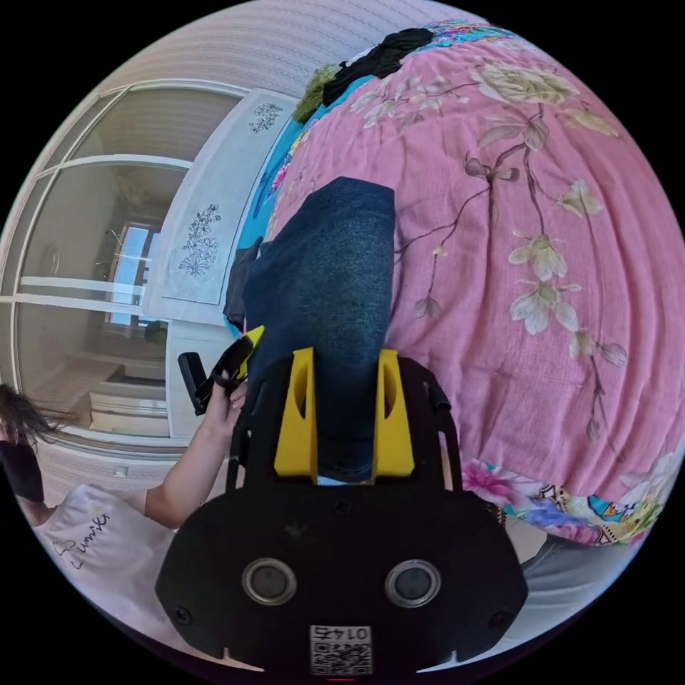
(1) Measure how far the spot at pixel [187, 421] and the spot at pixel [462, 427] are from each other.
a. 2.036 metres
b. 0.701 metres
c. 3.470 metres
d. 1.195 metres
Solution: a
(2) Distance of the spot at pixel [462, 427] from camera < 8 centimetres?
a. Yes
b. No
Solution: b
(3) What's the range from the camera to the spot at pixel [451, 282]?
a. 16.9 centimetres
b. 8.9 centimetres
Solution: a
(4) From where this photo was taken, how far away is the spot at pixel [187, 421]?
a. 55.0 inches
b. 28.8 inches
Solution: a
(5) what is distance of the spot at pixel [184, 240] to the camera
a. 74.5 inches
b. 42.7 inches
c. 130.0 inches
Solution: b
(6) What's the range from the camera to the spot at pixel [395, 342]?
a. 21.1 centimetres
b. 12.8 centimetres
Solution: a
